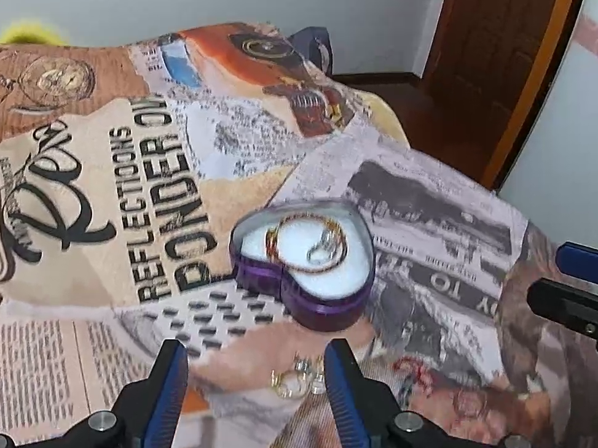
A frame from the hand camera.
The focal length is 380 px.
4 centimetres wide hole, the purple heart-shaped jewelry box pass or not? No
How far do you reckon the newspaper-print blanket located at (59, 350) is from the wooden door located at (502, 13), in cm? 213.5
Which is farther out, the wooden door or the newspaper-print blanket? wooden door
